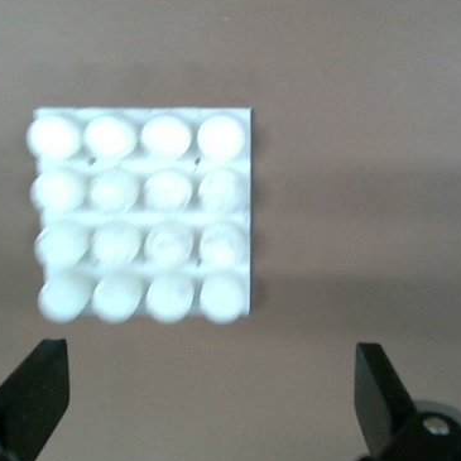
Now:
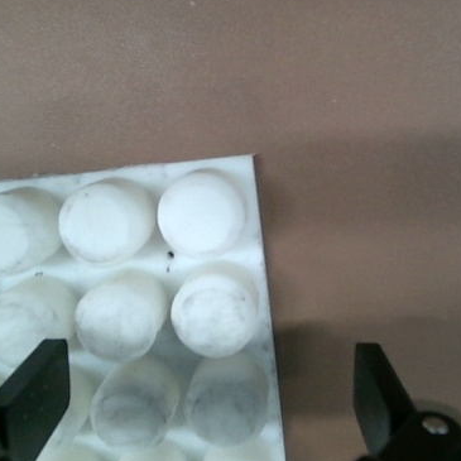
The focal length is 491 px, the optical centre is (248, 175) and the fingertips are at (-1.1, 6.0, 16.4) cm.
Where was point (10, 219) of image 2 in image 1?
[113, 129]
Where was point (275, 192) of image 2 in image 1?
[262, 133]
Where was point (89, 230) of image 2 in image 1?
[155, 140]
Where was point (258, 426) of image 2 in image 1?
[239, 259]
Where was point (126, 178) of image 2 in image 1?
[178, 114]
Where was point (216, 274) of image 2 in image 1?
[226, 170]
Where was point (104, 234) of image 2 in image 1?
[163, 143]
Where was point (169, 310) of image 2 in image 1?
[197, 189]
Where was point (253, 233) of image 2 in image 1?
[247, 152]
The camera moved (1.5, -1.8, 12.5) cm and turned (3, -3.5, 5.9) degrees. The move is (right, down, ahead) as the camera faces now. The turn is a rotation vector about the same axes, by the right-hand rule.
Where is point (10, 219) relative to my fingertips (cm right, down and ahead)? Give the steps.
Same point in image 1: (113, 129)
Lens distortion: small
Corrected for the turn = (113, 129) rotated by (-3, 3.5, -5.9) degrees = (142, 168)
Disparity in x = 142 - 10 = 132 px
Pixels from centre = 142 - 248 = -106 px
Depth = (focal length * move right - pixels from centre * move ahead) / disparity = (491 * 1.5 - (-106) * 12.5) / 132 = (736.5 - (-1325)) / 132 = 2061.5 / 132 = 15.6 cm
Right of the camera = (x - centre x) * depth / focal length = (10 - 248) * 15.6 / 491 = -7.6 cm
Down from the camera = (y - centre y) * depth / focal length = (219 - 175) * 15.6 / 491 = 1.4 cm
From the fingertips = (right, down, depth) - fingertips = (-7.6, 1.4, 15.6) - (-1.1, 6.0, 16.4) = (-6.5, -4.6, -0.8) cm
Is that point where the fingertips would close? no
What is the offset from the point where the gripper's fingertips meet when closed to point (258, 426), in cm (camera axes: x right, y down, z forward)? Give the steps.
Same point in image 1: (239, 259)
Lens distortion: small
Corrected for the turn = (239, 259) rotated by (-3, 3.5, -5.9) degrees = (279, 285)
Disparity in y = 285 - 426 = -141 px
Pixels from centre = 285 - 175 = 110 px
Depth = (focal length * move down - pixels from centre * move ahead) / disparity = (491 * (-1.8) - 110 * 12.5) / (-141) = (-883.8 - 1375) / (-141) = -2258.8 / (-141) = 16.0 cm
Right of the camera = (x - centre x) * depth / focal length = (258 - 248) * 16.0 / 491 = 0.3 cm
Down from the camera = (y - centre y) * depth / focal length = (426 - 175) * 16.0 / 491 = 8.2 cm
From the fingertips = (right, down, depth) - fingertips = (0.3, 8.2, 16.0) - (-1.1, 6.0, 16.4) = (1.4, 2.2, -0.4) cm
Is that point where the fingertips would close? no
